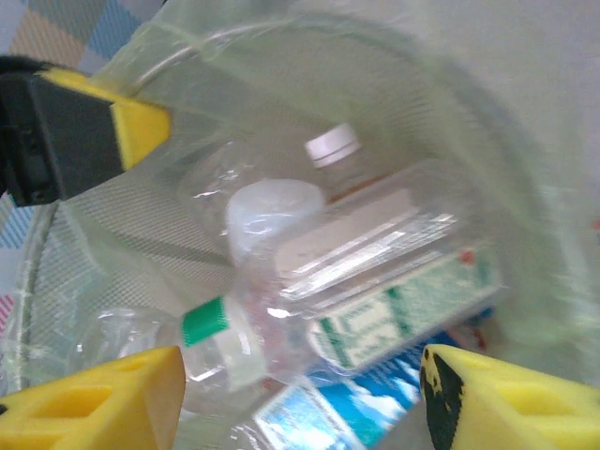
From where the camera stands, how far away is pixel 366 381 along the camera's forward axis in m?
0.16

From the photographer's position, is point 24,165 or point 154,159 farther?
point 154,159

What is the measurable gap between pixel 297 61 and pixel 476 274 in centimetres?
12.5

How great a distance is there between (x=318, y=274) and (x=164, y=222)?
0.16m

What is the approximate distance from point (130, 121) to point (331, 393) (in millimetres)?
165

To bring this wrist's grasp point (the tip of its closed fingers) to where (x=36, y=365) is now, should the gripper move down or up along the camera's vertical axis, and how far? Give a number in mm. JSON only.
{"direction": "down", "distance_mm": 40}

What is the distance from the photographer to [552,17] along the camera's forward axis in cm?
37.7

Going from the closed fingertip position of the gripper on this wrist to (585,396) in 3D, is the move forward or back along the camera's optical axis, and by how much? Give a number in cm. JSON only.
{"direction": "back", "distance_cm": 2.9}

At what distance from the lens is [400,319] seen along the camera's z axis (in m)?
0.14

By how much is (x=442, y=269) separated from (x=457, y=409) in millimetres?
70

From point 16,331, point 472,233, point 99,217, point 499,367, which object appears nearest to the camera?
point 499,367

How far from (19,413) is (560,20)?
50.6 centimetres

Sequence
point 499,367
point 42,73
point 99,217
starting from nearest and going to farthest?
point 499,367 < point 42,73 < point 99,217

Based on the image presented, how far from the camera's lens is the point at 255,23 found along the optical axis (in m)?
0.17

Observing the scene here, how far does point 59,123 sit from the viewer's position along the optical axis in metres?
0.17

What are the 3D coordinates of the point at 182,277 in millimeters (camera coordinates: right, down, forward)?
(-89, 41, 289)

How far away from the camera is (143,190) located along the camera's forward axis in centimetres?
25.1

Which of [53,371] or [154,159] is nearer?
[53,371]

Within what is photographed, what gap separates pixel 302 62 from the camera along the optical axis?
0.581ft

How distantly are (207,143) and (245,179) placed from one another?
3.3cm

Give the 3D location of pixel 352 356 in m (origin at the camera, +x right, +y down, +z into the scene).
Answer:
(0.021, 0.049, 0.138)

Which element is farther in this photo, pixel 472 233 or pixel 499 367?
pixel 472 233

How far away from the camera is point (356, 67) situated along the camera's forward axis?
0.17 meters

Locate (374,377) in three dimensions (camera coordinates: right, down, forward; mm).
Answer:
(34, 64, 156)

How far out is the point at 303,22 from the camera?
0.520 ft

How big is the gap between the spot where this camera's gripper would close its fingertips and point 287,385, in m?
0.08

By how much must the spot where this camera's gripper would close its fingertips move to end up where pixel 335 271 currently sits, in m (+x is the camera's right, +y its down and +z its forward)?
(0.014, -0.018, 0.050)
